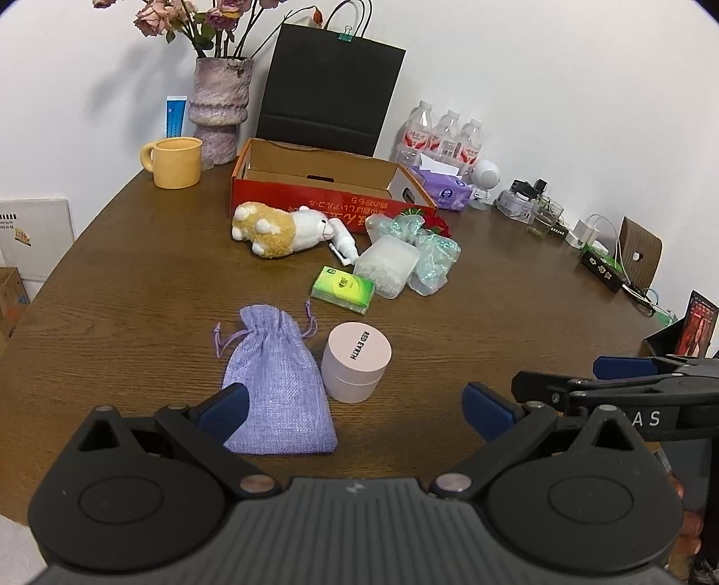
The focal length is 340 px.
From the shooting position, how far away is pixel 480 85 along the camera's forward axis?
0.686 meters

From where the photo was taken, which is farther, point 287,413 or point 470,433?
point 470,433

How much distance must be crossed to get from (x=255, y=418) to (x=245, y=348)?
6.8cm

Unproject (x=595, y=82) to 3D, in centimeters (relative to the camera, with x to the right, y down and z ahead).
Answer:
(73.2, -67.5, 66.0)

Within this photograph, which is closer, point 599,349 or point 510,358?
point 510,358

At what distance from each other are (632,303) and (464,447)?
33.01 inches

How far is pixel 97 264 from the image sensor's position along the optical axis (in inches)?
13.10

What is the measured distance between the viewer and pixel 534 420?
8.2 cm

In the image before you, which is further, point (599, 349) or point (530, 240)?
point (530, 240)

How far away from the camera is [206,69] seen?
487 mm

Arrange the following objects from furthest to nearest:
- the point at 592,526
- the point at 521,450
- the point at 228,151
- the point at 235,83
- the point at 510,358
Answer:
1. the point at 228,151
2. the point at 235,83
3. the point at 510,358
4. the point at 521,450
5. the point at 592,526

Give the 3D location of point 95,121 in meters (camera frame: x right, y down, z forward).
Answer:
(-0.675, -0.468, 0.571)

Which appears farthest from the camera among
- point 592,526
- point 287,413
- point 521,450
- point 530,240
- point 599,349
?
point 530,240

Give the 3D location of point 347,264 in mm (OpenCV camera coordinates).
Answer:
(-13, -53, 463)

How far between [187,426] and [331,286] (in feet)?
1.016

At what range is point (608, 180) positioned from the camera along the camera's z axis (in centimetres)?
90.1

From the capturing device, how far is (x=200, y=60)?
18.76 inches

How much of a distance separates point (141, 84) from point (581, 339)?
1085 mm

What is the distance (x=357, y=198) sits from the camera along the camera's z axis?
0.494 meters

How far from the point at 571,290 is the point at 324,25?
0.799m

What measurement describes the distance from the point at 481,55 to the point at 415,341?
2.461 feet

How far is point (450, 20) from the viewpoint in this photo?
0.566m

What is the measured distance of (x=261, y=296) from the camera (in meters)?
0.371
